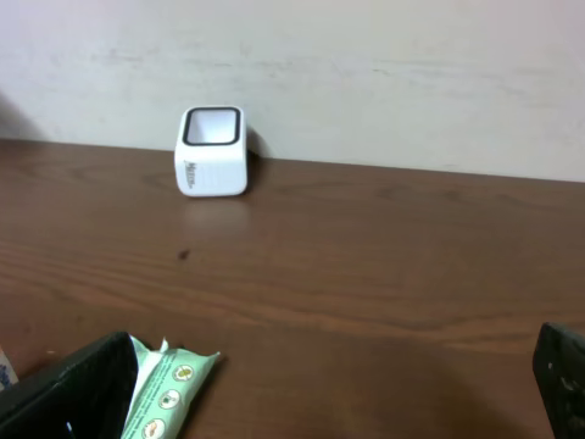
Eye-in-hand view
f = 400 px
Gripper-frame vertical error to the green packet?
About 12.2 cm down.
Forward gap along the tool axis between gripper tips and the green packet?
Still 11.4 cm.
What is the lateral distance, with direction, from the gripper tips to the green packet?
Should be 9.9 cm left.
